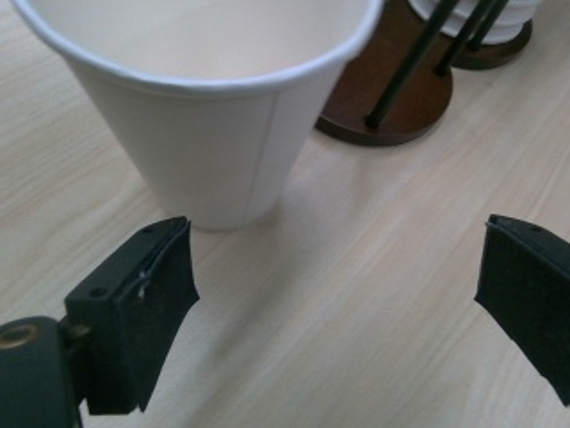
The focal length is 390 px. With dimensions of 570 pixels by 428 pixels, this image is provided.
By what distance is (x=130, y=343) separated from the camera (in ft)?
0.233

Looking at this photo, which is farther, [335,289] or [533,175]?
[533,175]

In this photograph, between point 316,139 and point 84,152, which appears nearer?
point 84,152

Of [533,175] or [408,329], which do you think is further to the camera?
[533,175]

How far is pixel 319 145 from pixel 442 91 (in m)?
0.083

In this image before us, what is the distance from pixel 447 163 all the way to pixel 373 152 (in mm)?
44

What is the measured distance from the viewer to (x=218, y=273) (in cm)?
17.0

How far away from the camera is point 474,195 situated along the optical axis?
208mm

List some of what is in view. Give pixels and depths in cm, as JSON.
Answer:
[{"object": "cup", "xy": [198, 116], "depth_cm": 9.3}]

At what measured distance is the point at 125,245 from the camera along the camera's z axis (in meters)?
0.085

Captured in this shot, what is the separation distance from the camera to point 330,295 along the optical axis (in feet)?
0.570

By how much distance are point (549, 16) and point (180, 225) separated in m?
0.337

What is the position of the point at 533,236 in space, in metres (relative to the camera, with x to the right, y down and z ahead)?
(0.047, 0.004, 0.072)

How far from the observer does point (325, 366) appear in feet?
0.528

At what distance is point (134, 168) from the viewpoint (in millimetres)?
185

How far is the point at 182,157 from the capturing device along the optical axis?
114 mm

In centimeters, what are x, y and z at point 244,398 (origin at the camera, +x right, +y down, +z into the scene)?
(-1.6, 7.2, 15.2)

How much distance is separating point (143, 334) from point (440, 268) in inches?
6.02
